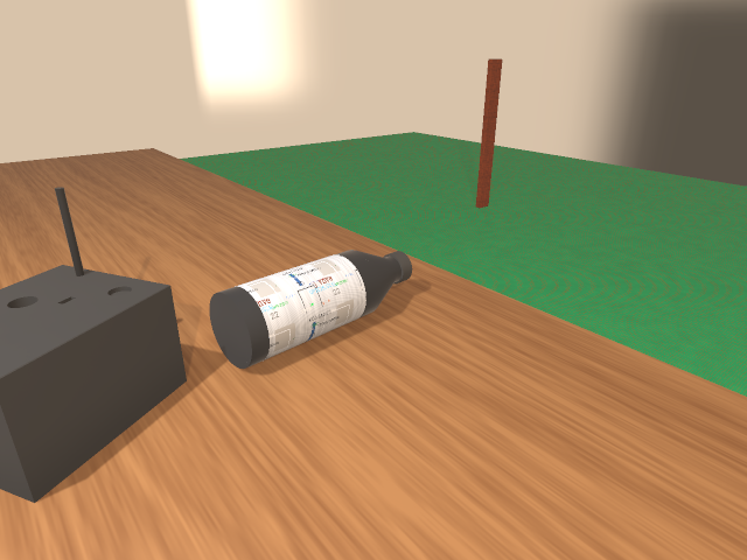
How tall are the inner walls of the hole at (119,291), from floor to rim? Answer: around 3 millimetres
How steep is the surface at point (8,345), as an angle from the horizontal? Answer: around 0 deg
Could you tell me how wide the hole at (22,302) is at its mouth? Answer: around 17 millimetres
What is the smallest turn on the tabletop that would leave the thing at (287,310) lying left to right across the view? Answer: around 44 deg
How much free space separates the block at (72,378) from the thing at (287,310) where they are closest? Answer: around 36 millimetres
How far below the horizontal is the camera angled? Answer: around 24 deg
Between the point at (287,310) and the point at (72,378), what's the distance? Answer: around 146 millimetres
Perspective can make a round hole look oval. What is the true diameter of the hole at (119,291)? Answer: around 15 millimetres
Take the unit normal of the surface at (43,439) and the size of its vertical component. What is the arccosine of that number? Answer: around 90 deg
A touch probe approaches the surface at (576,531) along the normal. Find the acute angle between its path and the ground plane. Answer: around 90 deg
